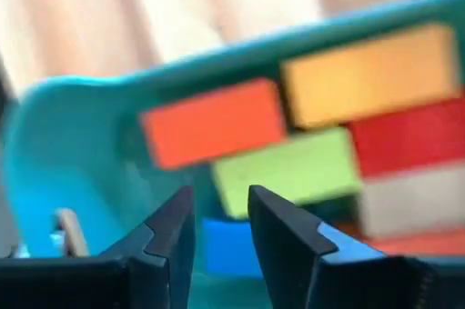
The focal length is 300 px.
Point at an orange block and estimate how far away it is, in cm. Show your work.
Location: (210, 122)
Opposite edges: (209, 92), (226, 154)
Apparent size = sqrt((226 - 209)^2 + (154 - 92)^2) = 64 px
Physical size: about 2.8 cm
Distance = focal length * physical size / apparent size = 300 * 2.8 / 64 = 13.1 cm
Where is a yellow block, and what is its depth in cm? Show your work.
Location: (370, 73)
Opposite edges: (362, 41), (379, 113)
Apparent size = sqrt((379 - 362)^2 + (113 - 41)^2) = 74 px
Physical size: about 3.1 cm
Distance = focal length * physical size / apparent size = 300 * 3.1 / 74 = 12.6 cm
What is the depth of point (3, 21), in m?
0.170
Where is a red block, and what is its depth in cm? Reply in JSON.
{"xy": [421, 131], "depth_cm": 12.6}
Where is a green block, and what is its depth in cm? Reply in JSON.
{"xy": [284, 173], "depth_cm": 13.8}
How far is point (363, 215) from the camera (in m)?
0.139
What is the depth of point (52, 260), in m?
0.037
